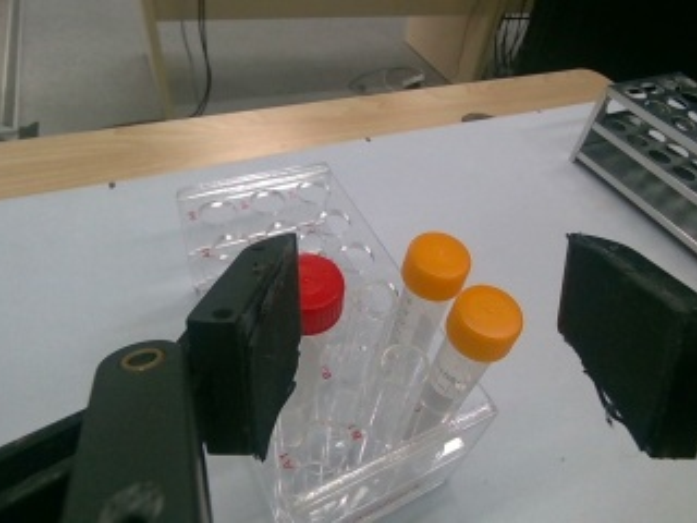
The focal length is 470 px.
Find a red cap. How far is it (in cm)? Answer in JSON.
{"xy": [321, 275], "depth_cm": 11.0}
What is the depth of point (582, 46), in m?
1.29
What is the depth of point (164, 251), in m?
0.29
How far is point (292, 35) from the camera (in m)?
2.12
